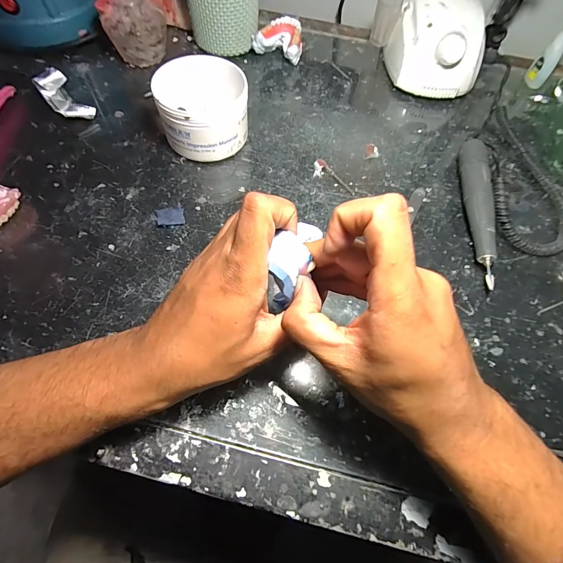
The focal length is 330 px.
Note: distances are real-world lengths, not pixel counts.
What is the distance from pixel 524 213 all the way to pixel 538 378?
17.7 centimetres

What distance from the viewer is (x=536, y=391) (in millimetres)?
260

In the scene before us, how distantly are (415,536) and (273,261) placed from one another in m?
0.20

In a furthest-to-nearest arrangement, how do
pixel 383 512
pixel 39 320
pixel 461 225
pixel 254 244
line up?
pixel 461 225 → pixel 39 320 → pixel 383 512 → pixel 254 244

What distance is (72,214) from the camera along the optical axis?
12.25 inches

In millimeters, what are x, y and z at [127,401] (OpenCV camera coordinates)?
(-90, 70, 190)

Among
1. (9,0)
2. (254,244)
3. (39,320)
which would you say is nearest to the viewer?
(254,244)

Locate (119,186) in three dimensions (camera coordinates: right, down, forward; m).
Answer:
(-0.165, -0.097, 0.331)

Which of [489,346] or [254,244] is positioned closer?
[254,244]

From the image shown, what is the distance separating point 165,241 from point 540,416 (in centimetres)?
34.2

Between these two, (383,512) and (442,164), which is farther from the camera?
(442,164)

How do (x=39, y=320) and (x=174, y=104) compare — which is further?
(x=174, y=104)

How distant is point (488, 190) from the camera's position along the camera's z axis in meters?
0.32

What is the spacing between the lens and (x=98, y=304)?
0.892ft

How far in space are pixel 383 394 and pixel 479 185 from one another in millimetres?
267

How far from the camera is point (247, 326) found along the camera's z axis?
0.19 meters

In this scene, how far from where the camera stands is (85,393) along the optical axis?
18.5cm

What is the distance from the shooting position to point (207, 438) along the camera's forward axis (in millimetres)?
235

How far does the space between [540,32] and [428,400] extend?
600mm

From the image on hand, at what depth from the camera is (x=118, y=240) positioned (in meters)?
0.30

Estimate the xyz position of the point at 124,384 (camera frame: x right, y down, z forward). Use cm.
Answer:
(-9.1, 6.0, 18.8)

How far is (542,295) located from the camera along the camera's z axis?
30.1 cm

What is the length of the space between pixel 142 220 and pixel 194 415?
18.8 centimetres
